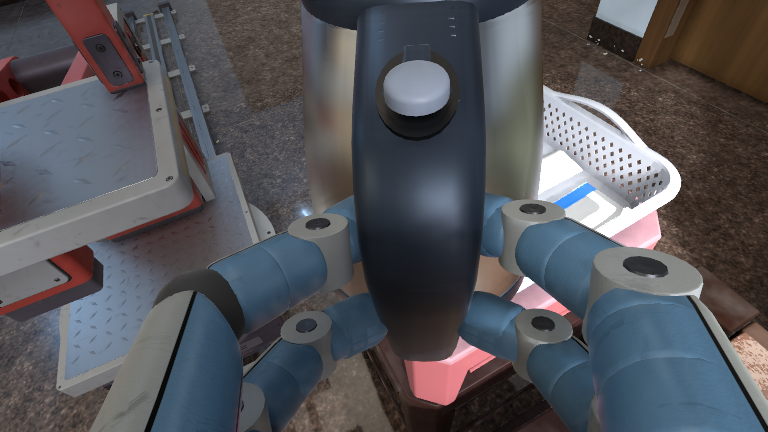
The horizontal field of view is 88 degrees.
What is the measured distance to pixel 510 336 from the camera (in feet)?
0.39

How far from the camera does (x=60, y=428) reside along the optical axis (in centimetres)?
91.7

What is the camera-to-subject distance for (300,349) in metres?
0.12

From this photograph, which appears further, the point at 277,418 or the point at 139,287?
the point at 139,287

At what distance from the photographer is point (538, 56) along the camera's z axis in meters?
0.17

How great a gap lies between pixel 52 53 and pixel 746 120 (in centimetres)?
196.9

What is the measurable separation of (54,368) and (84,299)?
38.6 centimetres

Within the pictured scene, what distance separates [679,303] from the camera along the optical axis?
0.06 m

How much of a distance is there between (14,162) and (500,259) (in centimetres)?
37.9

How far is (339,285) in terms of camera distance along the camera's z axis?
105 millimetres

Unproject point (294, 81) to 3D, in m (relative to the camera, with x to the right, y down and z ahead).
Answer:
(-0.412, -0.619, 1.828)

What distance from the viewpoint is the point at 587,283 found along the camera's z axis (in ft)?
0.26

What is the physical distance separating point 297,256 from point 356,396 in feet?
2.96

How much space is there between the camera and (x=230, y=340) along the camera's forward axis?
2.75 inches

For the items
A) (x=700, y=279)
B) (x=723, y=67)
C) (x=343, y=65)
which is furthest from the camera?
(x=723, y=67)

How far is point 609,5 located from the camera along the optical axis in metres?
1.68

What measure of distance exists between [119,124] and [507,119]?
31.7 centimetres

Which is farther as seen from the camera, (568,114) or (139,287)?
(139,287)

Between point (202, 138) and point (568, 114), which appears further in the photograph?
point (202, 138)

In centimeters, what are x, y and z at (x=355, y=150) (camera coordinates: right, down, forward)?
(-0.8, -1.7, 10.5)

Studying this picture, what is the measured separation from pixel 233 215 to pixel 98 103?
581mm

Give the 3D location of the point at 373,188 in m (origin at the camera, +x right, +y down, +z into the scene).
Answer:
(-0.003, -0.007, 0.101)

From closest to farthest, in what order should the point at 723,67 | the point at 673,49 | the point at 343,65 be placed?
the point at 343,65 < the point at 723,67 < the point at 673,49
